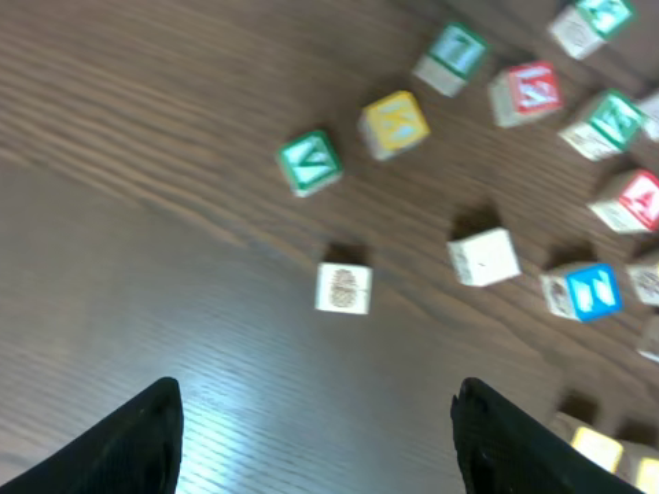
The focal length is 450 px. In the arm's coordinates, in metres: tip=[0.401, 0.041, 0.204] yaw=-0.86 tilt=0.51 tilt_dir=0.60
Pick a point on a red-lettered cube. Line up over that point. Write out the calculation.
Red-lettered cube: at (523, 88)
Spot straight below the gripper: (295, 311)
Error right in the image ≈ 0.145 m
Error up in the image ≈ 0.146 m
Image right, in the arm's axes = (cos(yaw), sin(yaw)) = (cos(-0.86), sin(-0.86)) = (0.652, -0.758)
Image up, in the arm's axes = (-sin(yaw), cos(yaw)) = (0.758, 0.652)
Move = error right × image right + error up × image up = 0.145 × (0.652, -0.758) + 0.146 × (0.758, 0.652) = (0.205, -0.015) m
Target = tip + move = (0.401, 0.041) + (0.205, -0.015) = (0.606, 0.026) m
Length of the move = √(0.205² + (-0.015)²) = 0.206 m
Lined up already (within 0.02 m)? 0.206 ≥ 0.02, so no
